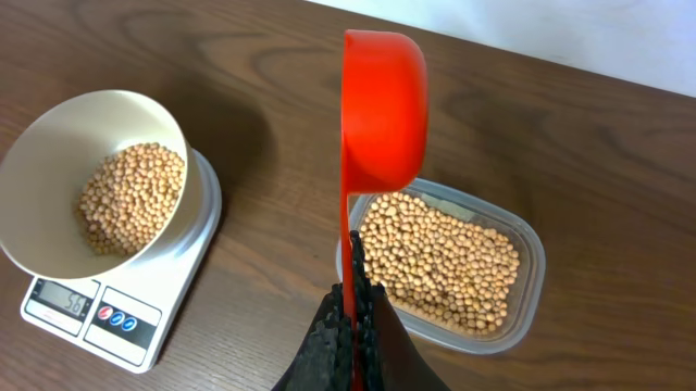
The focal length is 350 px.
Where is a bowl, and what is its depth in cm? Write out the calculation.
Pixel: (104, 121)
Opposite edges: (65, 102), (118, 266)
Size in the image = √((118 - 65)² + (266 - 102)²) = 172 px
Actual size ≈ 15.6 cm
Distance = focal length · actual size / size in the image = 350 · 15.6 / 172 = 31.7 cm
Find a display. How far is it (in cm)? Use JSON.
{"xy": [57, 293], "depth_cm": 35.2}
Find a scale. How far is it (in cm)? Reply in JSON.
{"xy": [110, 313], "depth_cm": 34.1}
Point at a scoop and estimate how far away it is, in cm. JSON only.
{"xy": [383, 92], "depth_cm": 10.7}
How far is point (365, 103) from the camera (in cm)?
10.7
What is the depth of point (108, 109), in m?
0.328
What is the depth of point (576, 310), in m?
0.332
